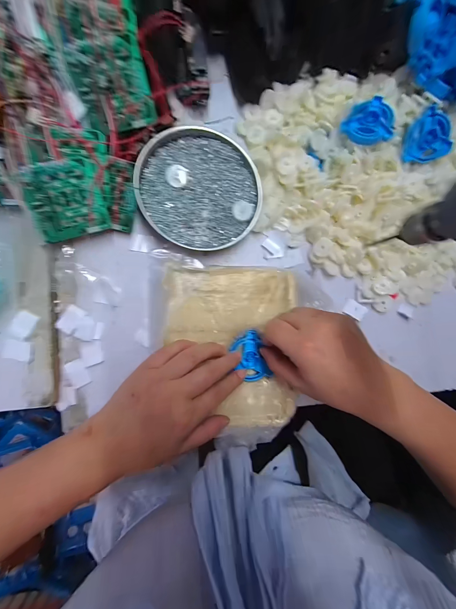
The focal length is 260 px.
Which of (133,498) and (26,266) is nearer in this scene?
(26,266)

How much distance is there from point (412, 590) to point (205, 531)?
0.500ft

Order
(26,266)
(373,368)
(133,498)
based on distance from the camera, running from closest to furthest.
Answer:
(373,368) < (26,266) < (133,498)

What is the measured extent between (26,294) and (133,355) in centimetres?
12.7

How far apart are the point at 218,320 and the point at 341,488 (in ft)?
1.010

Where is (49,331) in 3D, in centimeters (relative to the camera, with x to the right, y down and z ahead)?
(-19.4, 2.9, 28.2)

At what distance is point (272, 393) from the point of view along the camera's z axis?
297mm

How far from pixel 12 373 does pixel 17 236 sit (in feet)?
0.464

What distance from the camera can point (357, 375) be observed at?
223 millimetres

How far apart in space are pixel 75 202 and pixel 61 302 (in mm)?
108

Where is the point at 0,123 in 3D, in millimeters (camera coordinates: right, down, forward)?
(-207, -164, 237)

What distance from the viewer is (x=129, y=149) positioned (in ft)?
0.896

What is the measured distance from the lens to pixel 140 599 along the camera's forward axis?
0.164 meters

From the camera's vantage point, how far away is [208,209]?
30.8cm

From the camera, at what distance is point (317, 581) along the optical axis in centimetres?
17.7

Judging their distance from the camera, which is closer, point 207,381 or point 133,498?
point 207,381

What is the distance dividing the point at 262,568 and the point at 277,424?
0.128 metres

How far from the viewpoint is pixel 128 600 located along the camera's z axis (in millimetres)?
164

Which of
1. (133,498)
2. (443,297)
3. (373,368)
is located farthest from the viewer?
(443,297)

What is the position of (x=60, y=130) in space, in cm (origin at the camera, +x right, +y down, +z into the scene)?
(-16.3, -17.0, 25.3)

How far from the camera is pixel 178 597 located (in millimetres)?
163

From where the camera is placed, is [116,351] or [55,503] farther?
[116,351]

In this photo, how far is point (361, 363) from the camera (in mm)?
226
